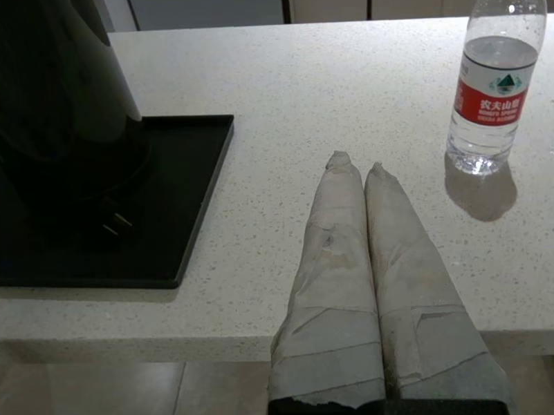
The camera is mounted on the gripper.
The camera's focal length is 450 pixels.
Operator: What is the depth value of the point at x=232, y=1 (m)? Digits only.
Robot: 1.660
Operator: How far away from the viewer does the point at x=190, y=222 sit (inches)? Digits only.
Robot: 16.2
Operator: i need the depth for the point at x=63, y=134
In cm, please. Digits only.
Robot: 40.6
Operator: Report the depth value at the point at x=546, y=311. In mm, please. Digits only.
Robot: 309
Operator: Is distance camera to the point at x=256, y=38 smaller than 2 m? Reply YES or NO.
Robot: YES
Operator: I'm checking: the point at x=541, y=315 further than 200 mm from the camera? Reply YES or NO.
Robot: YES
